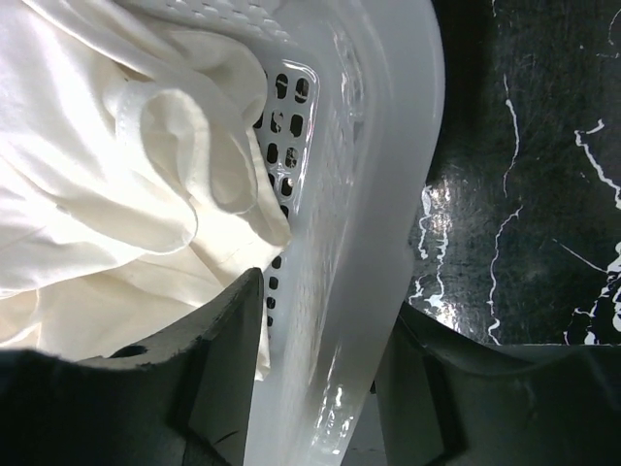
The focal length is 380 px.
(1) Does the point at <558, 262> lie beyond 40 cm of the camera? Write 1 for yes and 0 for no.
Solution: 0
(2) Does the point at <187, 300> lie beyond 39 cm of the camera? Write 1 for yes and 0 for no.
Solution: 0
(3) Does the point at <378, 48> lie beyond 20 cm of the camera? Write 1 for yes and 0 for no.
Solution: 0
(4) Does the point at <383, 31> lie beyond 20 cm of the camera? Write 1 for yes and 0 for no.
Solution: 0
(5) Does the point at <114, 287> lie beyond 9.3 cm of the camera? Write 1 for yes and 0 for no.
Solution: 1
